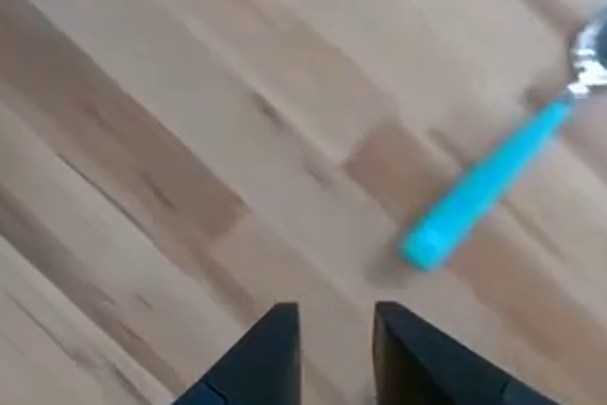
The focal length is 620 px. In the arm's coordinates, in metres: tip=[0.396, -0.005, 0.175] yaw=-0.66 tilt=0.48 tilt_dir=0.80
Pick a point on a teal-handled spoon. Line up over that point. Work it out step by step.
Teal-handled spoon: at (500, 165)
Spot straight below the gripper: (281, 306)
Gap right in the picture ≈ 0.108 m
Gap up in the picture ≈ 0.071 m
Picture right, in the arm's axes = (cos(yaw), sin(yaw)) = (cos(-0.66), sin(-0.66)) = (0.790, -0.613)
Picture up, in the arm's axes = (-sin(yaw), cos(yaw)) = (0.613, 0.790)
Move = gap right · picture right + gap up · picture up = 0.108 · (0.790, -0.613) + 0.071 · (0.613, 0.790) = (0.129, -0.010) m
Target = tip + move = (0.396, -0.005) + (0.129, -0.010) = (0.525, -0.015) m
Length of the move = √(0.129² + (-0.010)²) = 0.129 m
Already lined up (within 0.02 m)? 0.129 ≥ 0.02, so no
